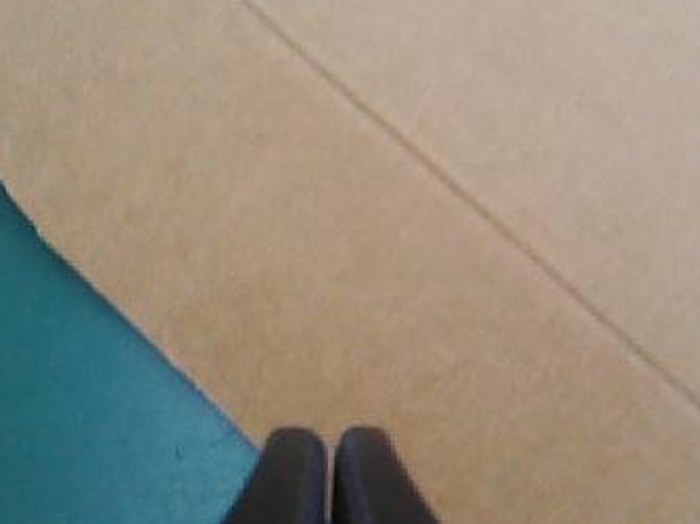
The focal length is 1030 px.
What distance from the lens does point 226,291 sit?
0.29m

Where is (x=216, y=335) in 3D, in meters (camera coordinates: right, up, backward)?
(-0.038, -0.021, -0.294)

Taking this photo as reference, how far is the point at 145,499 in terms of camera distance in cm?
30.1

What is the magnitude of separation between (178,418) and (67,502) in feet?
0.13

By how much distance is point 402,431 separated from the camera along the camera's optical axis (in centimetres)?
28.0

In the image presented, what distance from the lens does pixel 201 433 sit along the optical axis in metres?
0.30

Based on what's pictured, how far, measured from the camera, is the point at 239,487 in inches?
11.84

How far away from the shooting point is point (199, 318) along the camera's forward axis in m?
0.29

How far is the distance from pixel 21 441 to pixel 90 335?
37 mm

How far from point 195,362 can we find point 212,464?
0.03m

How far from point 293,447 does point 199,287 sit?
0.615 feet

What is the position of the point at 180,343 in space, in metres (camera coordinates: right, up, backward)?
(-0.049, -0.023, -0.296)

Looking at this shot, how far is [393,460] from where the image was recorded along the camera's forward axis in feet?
0.35

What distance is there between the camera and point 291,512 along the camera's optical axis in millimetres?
97

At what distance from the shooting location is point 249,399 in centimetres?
29.0

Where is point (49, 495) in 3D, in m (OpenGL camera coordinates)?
(-0.088, -0.068, -0.303)
